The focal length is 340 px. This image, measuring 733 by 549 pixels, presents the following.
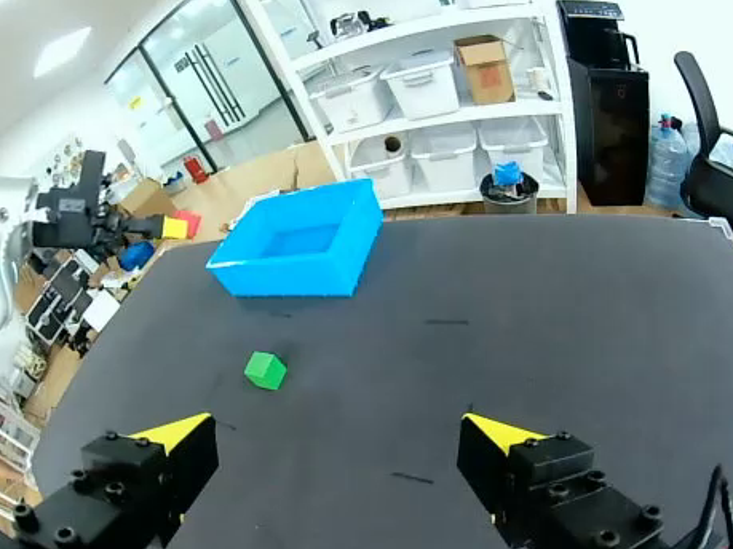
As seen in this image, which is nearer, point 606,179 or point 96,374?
point 96,374

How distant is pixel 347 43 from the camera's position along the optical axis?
1.171 metres

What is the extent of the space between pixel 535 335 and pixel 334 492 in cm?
23.3

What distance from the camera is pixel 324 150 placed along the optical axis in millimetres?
1593

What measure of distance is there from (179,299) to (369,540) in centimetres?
54.0

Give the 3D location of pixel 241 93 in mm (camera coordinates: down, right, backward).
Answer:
(-2168, -1422, -3374)

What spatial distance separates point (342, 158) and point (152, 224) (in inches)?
60.11

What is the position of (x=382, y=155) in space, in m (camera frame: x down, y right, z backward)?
(-0.609, 0.084, -1.652)

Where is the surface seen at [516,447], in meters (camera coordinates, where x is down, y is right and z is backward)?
(0.043, 0.039, -0.072)

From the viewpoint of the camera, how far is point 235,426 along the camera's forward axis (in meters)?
0.327

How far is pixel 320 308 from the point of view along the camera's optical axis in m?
0.420

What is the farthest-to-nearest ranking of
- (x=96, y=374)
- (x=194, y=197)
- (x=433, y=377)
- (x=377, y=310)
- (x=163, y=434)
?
1. (x=194, y=197)
2. (x=96, y=374)
3. (x=377, y=310)
4. (x=433, y=377)
5. (x=163, y=434)

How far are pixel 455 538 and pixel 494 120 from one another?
1669 millimetres

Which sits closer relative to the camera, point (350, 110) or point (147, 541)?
point (147, 541)

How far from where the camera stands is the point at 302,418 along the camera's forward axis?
31.1 centimetres

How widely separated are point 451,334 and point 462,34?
65.42 inches

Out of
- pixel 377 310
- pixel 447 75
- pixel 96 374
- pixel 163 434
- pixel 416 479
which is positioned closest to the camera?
pixel 163 434

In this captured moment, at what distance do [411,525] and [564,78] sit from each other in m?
1.412

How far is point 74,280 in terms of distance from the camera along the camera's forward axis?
6.660 ft

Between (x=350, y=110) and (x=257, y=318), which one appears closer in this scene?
(x=257, y=318)

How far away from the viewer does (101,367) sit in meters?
0.510

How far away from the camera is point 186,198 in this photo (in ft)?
12.370

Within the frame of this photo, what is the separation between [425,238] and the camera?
1.475ft
